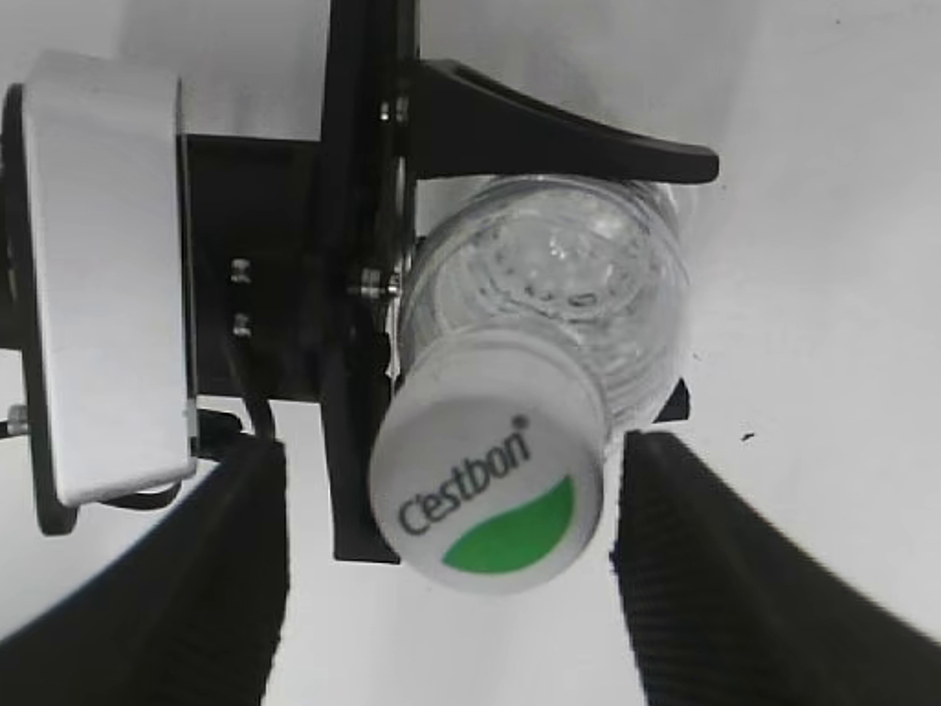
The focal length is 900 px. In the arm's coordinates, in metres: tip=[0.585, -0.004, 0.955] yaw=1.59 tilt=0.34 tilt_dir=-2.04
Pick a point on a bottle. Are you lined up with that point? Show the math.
Bottle: at (562, 283)
Spot straight below the gripper: (456, 501)
Error right in the picture ~ 0.002 m
Error up in the picture ~ 0.015 m
Picture right, in the arm's axes = (cos(yaw), sin(yaw)) = (cos(1.59), sin(1.59)) = (-0.019, 1.000)
Picture up, in the arm's axes = (-sin(yaw), cos(yaw)) = (-1.000, -0.019)
Move = error right * picture right + error up * picture up = 0.002 * (-0.019, 1.000) + 0.015 * (-1.000, -0.019) = (-0.015, 0.002) m
Goal = tip + move = (0.585, -0.004) + (-0.015, 0.002) = (0.570, -0.002) m
Length of the move = sqrt((-0.015)**2 + 0.002**2) = 0.015 m
Lined up (within 0.02 m)? 0.015 < 0.02, so yes
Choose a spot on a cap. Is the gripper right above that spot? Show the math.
Cap: at (488, 481)
Spot straight below the gripper: (456, 501)
Error right in the picture ~ 0.005 m
Error up in the picture ~ 0.004 m
Picture right, in the arm's axes = (cos(yaw), sin(yaw)) = (cos(1.59), sin(1.59)) = (-0.019, 1.000)
Picture up, in the arm's axes = (-sin(yaw), cos(yaw)) = (-1.000, -0.019)
Move = error right * picture right + error up * picture up = 0.005 * (-0.019, 1.000) + 0.004 * (-1.000, -0.019) = (-0.004, 0.005) m
Goal = tip + move = (0.585, -0.004) + (-0.004, 0.005) = (0.581, 0.001) m
Length of the move = sqrt((-0.004)**2 + 0.005**2) = 0.006 m
Lined up (within 0.02 m)? 0.006 < 0.02, so yes
